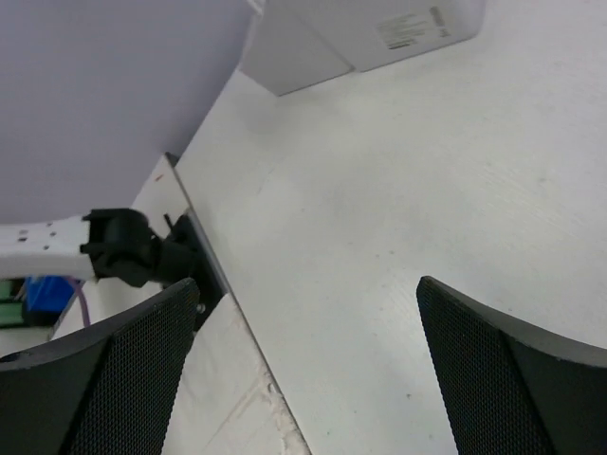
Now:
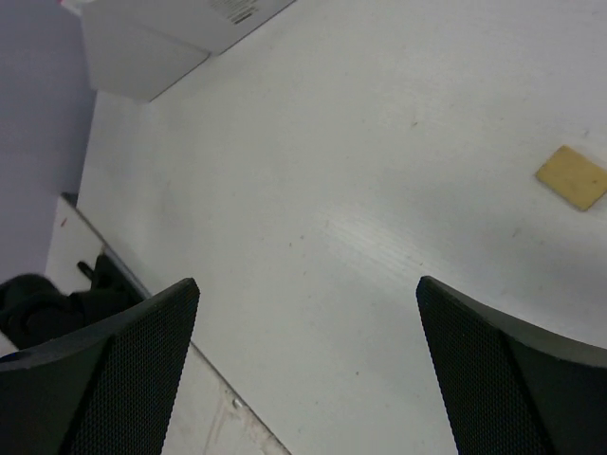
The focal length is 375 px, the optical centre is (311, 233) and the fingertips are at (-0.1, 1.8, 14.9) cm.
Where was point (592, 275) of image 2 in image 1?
out of view
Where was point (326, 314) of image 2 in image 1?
[393, 330]
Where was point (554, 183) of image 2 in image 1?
out of view
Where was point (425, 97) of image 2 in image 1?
[560, 158]
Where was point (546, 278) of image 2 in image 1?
out of view
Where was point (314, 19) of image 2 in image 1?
[467, 63]
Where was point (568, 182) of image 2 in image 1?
out of view
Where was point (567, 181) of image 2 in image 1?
out of view
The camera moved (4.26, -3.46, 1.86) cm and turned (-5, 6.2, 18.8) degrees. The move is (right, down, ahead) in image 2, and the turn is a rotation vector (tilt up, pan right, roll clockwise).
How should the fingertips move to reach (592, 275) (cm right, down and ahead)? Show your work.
Match in image 1: out of view, so can't triangulate
Depth ≈ 20.4 cm
Right of the camera ≈ 15.6 cm
Down from the camera ≈ 2.3 cm
Offset = (right, down, depth) − fingertips = (15.6, 2.3, 20.4) − (-0.1, 1.8, 14.9) = (15.7, 0.5, 5.5) cm
Between the fingers? no
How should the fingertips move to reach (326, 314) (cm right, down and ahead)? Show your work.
Match in image 1: (393, 330)
Lens distortion: small
Without the rotation = (393, 330) rotated by (5, -6.2, -18.8) degrees = (372, 271)
Shift in x = 372 − 326 = 46 px
Pixels from centre = 372 − 311 = 61 px
Depth = (focal length × move right − pixels from centre × move ahead) / shift = (375 × 4.26 − 61 × 1.86) / 46 = (1597.5 − 113.46) / 46 = 1484.04 / 46 = 32.3 cm
Right of the camera = (x − centre x) × depth / focal length = (326 − 311) × 32.3 / 375 = 1.3 cm
Down from the camera = (y − centre y) × depth / focal length = (314 − 233) × 32.3 / 375 = 7.0 cm
Offset = (right, down, depth) − fingertips = (1.3, 7.0, 32.3) − (-0.1, 1.8, 14.9) = (1.4, 5.2, 17.4) cm
Between the fingers? no
